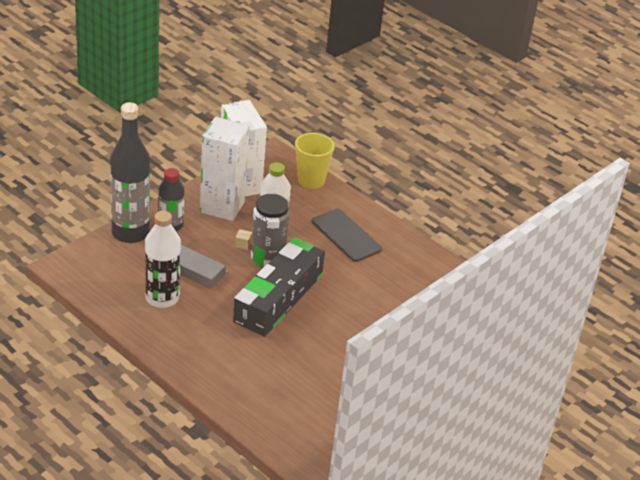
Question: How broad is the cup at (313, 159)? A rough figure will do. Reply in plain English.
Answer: About 7 cm.

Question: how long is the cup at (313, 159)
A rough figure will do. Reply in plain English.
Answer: Best guess, 12 cm.

